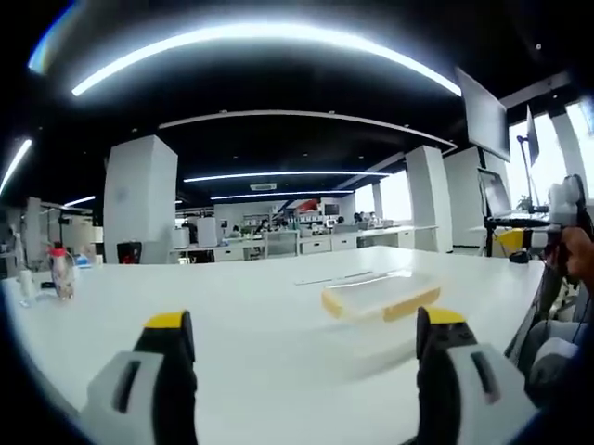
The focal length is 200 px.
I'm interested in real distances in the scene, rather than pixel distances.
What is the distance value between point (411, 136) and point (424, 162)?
67.9 centimetres

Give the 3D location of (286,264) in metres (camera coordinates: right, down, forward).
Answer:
(-0.074, 0.226, 1.002)

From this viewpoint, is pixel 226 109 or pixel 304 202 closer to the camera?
pixel 226 109

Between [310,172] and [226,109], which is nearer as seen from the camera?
[226,109]

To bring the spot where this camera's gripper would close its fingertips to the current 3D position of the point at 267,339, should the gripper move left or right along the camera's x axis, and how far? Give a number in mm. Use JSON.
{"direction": "left", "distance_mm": 54}

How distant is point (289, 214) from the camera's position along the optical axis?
19.150ft

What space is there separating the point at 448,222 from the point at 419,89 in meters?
3.200

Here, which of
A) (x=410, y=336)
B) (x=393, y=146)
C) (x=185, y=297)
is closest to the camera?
(x=410, y=336)

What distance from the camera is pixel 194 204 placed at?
5347 mm

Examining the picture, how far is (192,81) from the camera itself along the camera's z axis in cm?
165.7

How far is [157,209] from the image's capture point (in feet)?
8.003

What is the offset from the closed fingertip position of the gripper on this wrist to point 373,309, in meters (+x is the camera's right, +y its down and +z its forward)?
(0.093, 0.058, 0.089)

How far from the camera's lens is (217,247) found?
2342 millimetres

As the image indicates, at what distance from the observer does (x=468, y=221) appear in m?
3.824

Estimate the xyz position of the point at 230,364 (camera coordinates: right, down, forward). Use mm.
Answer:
(-100, 206, 212)

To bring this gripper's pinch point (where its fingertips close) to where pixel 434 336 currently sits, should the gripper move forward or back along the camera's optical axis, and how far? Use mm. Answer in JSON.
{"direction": "back", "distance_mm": 61}

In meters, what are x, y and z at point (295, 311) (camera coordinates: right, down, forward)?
(-0.011, 0.205, 0.414)

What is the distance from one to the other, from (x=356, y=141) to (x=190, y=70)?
3.514 meters

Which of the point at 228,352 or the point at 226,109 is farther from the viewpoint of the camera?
the point at 226,109

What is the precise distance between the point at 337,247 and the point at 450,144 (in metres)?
4.075

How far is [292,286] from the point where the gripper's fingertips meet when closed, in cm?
52.3

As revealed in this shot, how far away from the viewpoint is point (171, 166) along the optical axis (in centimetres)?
292.7

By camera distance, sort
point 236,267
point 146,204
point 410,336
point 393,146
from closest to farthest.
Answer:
point 410,336 → point 236,267 → point 146,204 → point 393,146

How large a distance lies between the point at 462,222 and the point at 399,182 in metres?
2.484

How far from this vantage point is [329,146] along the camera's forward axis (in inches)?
163.53

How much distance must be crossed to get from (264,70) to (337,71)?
2.957ft

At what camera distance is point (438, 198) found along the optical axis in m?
3.696
